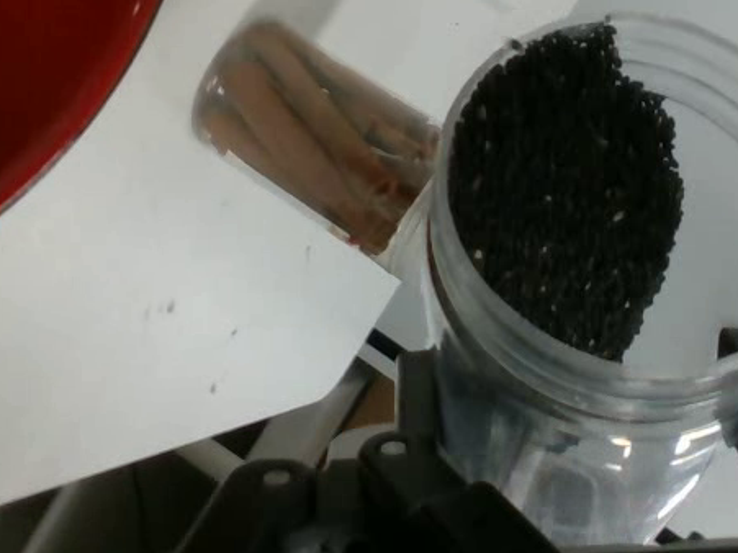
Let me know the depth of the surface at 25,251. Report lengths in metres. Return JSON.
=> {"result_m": 0.368}
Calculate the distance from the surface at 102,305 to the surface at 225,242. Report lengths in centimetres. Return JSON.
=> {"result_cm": 8.7}
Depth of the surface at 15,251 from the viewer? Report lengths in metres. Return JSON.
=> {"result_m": 0.363}
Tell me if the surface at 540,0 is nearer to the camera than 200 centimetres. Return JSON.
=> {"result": true}
